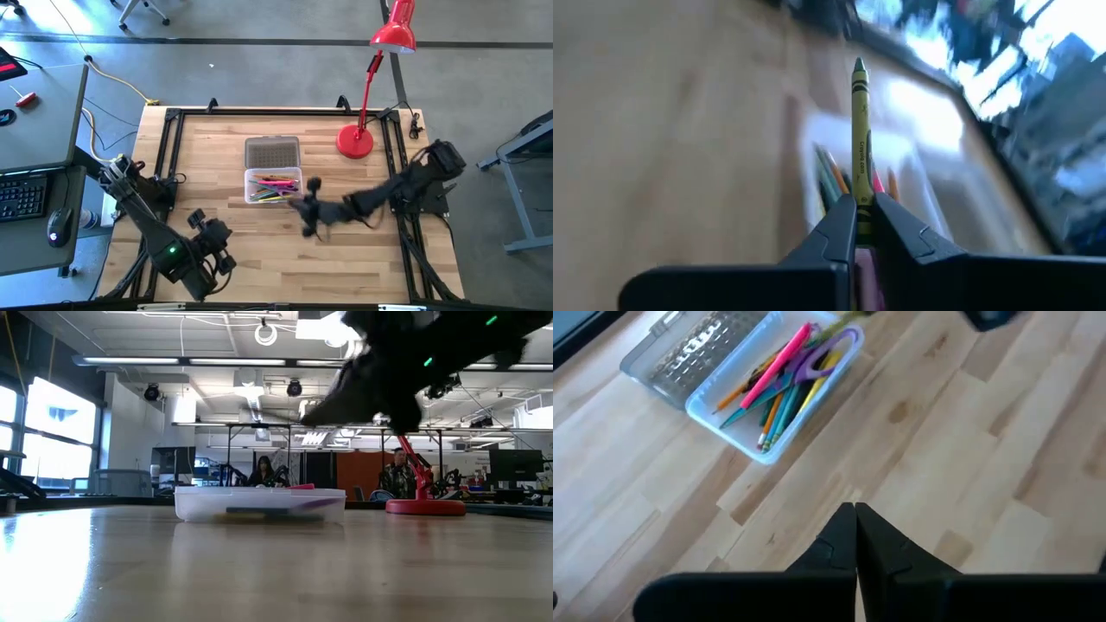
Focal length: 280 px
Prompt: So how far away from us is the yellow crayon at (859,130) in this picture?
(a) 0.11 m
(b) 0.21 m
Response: a

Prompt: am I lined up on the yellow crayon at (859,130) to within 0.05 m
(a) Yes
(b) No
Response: a

